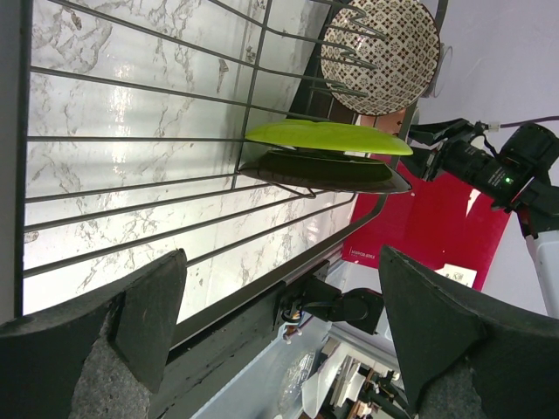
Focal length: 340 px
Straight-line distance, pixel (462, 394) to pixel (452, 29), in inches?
31.9 inches

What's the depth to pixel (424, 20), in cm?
32.3 centimeters

